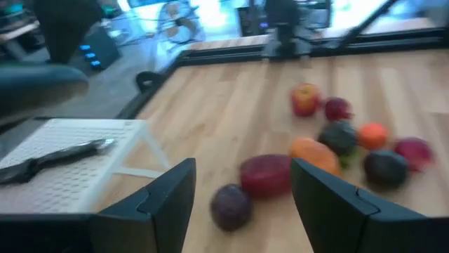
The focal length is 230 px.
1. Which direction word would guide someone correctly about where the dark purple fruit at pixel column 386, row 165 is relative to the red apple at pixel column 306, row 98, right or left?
right
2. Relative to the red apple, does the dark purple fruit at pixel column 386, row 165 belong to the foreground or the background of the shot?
the foreground
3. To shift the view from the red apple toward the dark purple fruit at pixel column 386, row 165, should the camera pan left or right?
right
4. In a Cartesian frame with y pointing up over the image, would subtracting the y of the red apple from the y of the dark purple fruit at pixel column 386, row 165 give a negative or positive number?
negative
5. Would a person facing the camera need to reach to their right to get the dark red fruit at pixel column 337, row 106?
no
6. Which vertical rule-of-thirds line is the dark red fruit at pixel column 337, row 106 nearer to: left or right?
right
